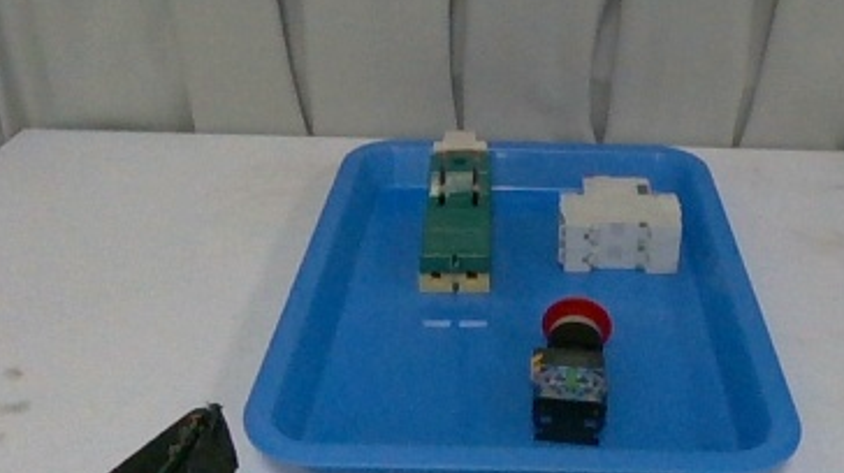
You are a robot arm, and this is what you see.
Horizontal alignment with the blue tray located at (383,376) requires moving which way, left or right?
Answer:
left
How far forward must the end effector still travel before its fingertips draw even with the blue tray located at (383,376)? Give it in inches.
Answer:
12.6 in
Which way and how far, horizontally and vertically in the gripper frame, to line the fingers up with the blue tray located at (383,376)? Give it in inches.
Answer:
left 3.0 in, down 10.1 in
